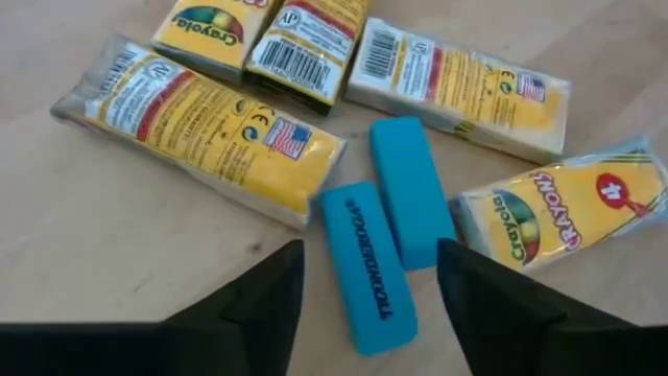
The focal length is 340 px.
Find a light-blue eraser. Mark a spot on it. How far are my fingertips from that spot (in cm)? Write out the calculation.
Where the fingertips would meet: pixel (368, 250), depth ≈ 11.0 cm
Light-blue eraser: pixel (379, 304), depth ≈ 10.6 cm
Ahead = object depth - fingertip depth = 10.6 - 11.0 = -0.4 cm
Right of the fingertips ≈ 0.3 cm
Down from the fingertips ≈ 1.6 cm
Total distance = sqrt(ahead^2 + right^2 + down^2) = sqrt((-0.4)^2 + 0.3^2 + 1.6^2) = 1.7 cm
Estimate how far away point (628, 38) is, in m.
0.178
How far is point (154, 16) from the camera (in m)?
0.139
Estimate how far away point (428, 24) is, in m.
0.160
